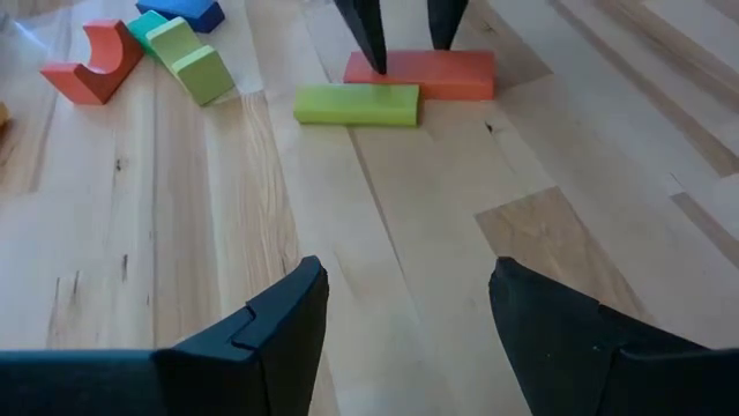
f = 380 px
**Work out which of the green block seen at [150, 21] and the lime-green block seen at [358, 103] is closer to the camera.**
the lime-green block

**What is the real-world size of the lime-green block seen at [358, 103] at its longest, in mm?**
around 75 mm

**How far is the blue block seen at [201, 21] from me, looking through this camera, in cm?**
around 29.3 cm

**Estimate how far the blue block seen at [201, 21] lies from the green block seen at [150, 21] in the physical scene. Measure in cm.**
around 3.8 cm

